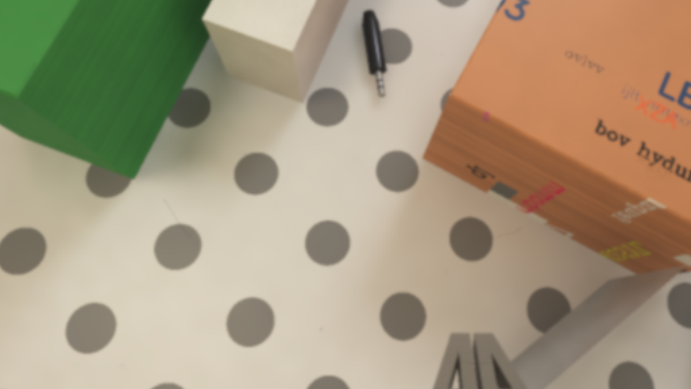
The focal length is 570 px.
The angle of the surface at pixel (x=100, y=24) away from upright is 0 deg.
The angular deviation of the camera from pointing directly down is 13 deg.
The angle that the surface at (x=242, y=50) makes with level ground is 90 deg.
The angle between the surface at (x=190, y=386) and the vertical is 90 deg.
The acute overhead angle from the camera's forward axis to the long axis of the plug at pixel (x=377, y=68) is 6 deg.
